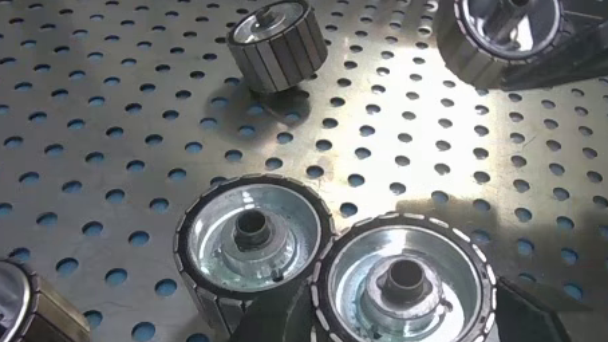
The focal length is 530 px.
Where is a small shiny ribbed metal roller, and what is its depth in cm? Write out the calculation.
Location: (276, 44)
Edges: (237, 63), (319, 30)
Size in the image = √((319 - 237)² + (63 - 30)²) = 88 px
True size ≈ 3.4 cm
Depth = focal length · true size / size in the image = 530 · 3.4 / 88 = 20.5 cm
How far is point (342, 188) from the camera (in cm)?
18.1
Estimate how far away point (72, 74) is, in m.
0.212
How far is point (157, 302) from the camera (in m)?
0.144
